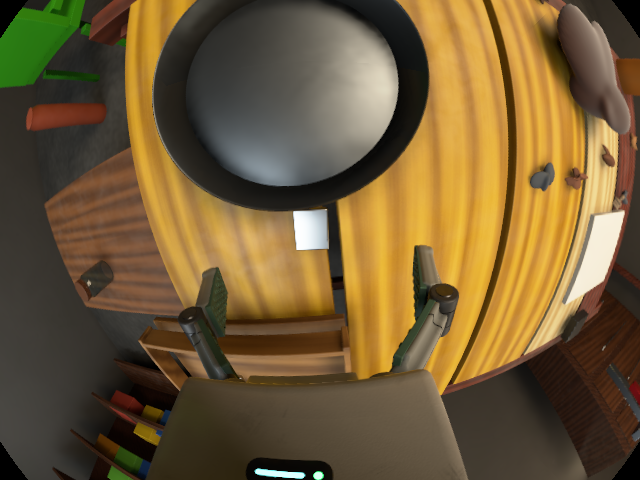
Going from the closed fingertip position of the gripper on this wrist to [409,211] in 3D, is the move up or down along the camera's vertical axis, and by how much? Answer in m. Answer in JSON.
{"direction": "up", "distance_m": 0.053}

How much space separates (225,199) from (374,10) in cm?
22.4

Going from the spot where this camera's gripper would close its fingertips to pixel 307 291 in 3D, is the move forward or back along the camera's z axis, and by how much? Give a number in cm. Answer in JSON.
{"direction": "forward", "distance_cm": 11.2}

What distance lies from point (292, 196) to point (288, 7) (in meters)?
0.198

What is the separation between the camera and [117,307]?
56.8 cm

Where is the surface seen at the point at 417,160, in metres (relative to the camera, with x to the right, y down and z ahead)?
(0.099, -0.080, 0.207)

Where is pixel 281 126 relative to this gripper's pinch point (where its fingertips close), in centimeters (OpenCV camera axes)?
(-3.2, -12.7, 3.4)

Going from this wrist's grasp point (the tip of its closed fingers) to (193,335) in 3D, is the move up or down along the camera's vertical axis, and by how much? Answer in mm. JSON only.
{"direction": "down", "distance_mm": 28}

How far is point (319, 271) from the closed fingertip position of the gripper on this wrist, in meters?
0.102

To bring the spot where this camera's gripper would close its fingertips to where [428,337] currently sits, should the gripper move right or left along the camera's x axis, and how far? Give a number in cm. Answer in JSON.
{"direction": "right", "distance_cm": 4.9}

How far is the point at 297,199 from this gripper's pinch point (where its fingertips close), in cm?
6.8

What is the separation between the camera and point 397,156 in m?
0.163

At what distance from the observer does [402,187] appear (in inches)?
8.60

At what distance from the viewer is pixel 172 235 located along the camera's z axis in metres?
0.240

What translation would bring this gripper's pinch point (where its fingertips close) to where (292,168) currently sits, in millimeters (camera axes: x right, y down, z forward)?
(-23, -90, 50)

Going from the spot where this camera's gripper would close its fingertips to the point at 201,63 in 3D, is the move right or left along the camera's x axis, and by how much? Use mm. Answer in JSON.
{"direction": "left", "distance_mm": 116}

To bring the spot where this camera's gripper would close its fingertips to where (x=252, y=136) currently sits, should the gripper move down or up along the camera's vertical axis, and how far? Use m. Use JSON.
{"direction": "up", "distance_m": 0.120}

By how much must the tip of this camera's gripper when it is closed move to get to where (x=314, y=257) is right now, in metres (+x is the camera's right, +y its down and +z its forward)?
(-0.003, -0.003, 0.094)

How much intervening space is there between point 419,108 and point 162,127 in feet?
0.728

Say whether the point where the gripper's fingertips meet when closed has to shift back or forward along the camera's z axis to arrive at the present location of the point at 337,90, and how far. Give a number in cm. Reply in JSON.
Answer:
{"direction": "forward", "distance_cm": 2.0}
